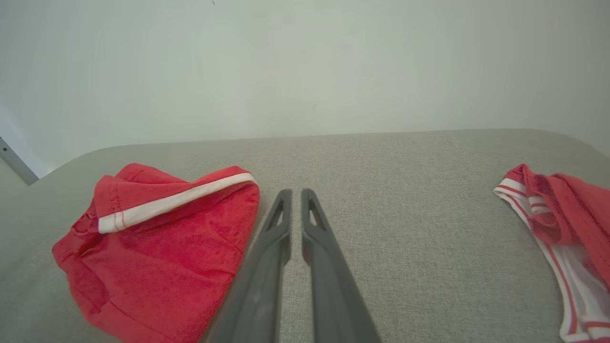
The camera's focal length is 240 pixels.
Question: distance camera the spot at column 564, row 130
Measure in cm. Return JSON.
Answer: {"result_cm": 45.0}

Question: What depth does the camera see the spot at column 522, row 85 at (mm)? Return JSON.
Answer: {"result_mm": 424}

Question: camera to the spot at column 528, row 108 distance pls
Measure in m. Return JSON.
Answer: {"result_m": 0.443}

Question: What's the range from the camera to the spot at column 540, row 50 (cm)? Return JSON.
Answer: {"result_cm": 38.9}

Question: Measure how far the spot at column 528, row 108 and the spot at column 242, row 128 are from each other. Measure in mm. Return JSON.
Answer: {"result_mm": 616}

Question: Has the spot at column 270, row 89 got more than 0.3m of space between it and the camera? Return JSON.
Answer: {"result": true}

